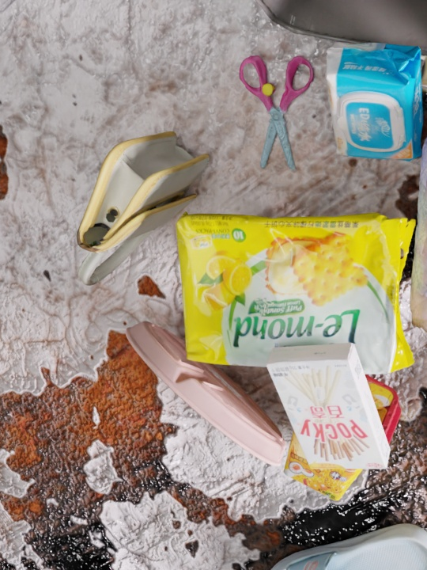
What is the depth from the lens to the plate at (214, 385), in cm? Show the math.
Edge pixels: (127, 327), (283, 460)
Actual size across the line of sight ≈ 23.1 cm
Size in pixels = √((283 - 127)² + (460 - 327)²) = 205 px
Focal length ≈ 730 px
Depth = focal length × actual size / size in pixels = 730 × 23.1 / 205 = 82.3 cm
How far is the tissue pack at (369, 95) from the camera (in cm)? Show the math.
Edge pixels: (376, 44), (375, 159)
Actual size across the line of sight ≈ 11.5 cm
Size in pixels = √((376 - 375)² + (159 - 44)²) = 115 px
Depth = focal length × actual size / size in pixels = 730 × 11.5 / 115 = 73.0 cm
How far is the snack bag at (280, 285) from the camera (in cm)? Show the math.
Edge pixels: (182, 294), (399, 294)
Actual size across the line of sight ≈ 21.8 cm
Size in pixels = 399 - 182 = 217 px
Depth = focal length × actual size / size in pixels = 730 × 21.8 / 217 = 73.3 cm
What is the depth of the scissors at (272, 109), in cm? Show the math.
Edge pixels: (294, 56), (293, 170)
Actual size across the line of sight ≈ 12.6 cm
Size in pixels = √((294 - 293)² + (170 - 56)²) = 114 px
Depth = focal length × actual size / size in pixels = 730 × 12.6 / 114 = 80.7 cm
